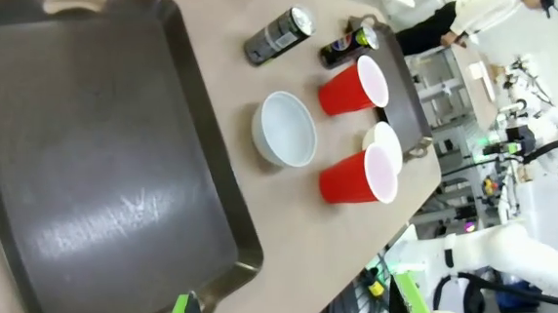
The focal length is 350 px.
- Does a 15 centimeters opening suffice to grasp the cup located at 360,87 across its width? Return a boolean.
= true
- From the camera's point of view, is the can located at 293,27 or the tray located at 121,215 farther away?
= can
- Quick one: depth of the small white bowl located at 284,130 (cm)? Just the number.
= 56.3
